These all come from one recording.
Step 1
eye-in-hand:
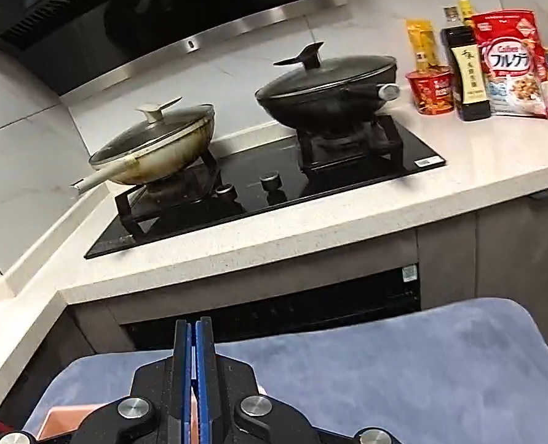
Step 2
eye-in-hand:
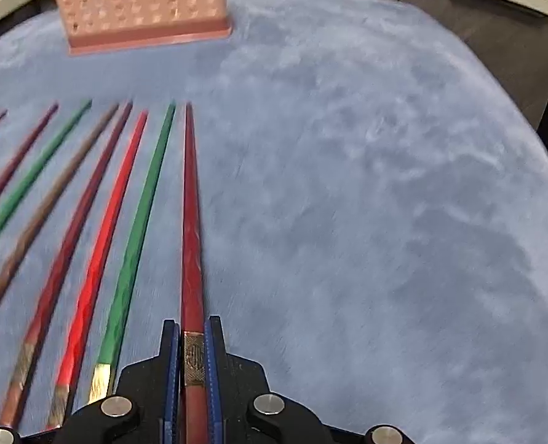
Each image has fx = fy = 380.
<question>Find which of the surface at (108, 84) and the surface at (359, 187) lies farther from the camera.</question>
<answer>From the camera's viewpoint, the farther of the surface at (108, 84) and the surface at (359, 187) is the surface at (108, 84).</answer>
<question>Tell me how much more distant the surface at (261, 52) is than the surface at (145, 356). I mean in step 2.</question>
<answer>The extra depth of the surface at (261, 52) over the surface at (145, 356) is 19.5 cm.</answer>
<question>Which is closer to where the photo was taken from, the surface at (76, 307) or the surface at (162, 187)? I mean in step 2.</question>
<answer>The surface at (76, 307) and the surface at (162, 187) differ in depth, and the closer of them is the surface at (76, 307).</answer>
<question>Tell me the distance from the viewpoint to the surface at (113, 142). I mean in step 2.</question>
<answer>The camera is separated from the surface at (113, 142) by 23.4 cm.</answer>
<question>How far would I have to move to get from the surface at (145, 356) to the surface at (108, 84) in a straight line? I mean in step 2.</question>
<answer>Taking depth into account, the surface at (145, 356) and the surface at (108, 84) are 25.0 cm apart.</answer>
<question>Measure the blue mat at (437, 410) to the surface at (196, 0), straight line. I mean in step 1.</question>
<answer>distance from the blue mat at (437, 410) to the surface at (196, 0) is roughly 96.3 cm</answer>
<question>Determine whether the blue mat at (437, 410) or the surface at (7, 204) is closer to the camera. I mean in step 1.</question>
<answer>Of the blue mat at (437, 410) and the surface at (7, 204), the lower depth value goes to the blue mat at (437, 410).</answer>
